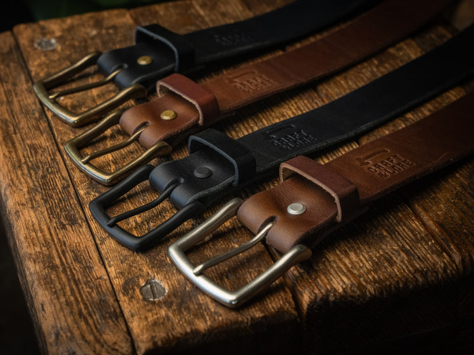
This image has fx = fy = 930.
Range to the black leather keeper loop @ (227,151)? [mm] 409 mm
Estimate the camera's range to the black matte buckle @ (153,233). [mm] 391 mm
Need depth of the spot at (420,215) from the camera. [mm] 415 mm
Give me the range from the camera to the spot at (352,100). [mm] 476 mm
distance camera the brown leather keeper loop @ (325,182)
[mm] 390 mm
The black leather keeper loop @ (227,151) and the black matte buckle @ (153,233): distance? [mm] 50 mm
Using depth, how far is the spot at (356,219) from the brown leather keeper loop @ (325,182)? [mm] 33 mm
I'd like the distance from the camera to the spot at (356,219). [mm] 413 mm
